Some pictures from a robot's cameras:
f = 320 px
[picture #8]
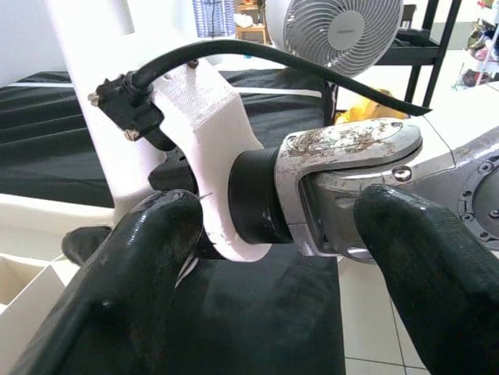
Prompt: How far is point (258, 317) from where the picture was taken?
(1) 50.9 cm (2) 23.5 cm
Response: (2)

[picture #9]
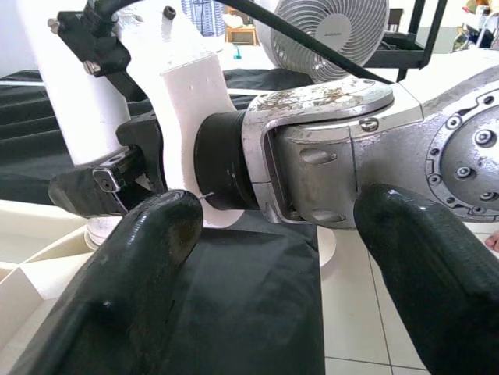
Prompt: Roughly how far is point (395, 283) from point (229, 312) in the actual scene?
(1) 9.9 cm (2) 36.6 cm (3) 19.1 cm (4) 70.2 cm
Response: (3)

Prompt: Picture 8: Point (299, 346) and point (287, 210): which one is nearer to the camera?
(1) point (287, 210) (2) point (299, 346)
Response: (1)

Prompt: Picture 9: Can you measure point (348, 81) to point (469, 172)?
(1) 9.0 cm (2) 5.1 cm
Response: (2)

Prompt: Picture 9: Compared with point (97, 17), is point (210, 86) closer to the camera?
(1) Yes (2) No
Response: (2)

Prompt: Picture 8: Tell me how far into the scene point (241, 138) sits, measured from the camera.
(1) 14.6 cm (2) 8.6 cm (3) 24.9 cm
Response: (1)

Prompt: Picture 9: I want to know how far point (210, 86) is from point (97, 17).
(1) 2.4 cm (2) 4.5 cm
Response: (2)

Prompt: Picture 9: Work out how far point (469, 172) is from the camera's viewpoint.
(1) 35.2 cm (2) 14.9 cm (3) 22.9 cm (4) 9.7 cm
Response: (4)

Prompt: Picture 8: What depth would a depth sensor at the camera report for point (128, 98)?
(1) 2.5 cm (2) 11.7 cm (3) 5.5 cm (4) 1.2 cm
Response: (2)

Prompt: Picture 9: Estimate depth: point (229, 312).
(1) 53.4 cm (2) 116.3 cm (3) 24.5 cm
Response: (3)

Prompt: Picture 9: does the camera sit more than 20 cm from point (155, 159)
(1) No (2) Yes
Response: (1)

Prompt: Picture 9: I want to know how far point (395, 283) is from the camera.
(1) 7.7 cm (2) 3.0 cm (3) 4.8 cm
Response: (1)

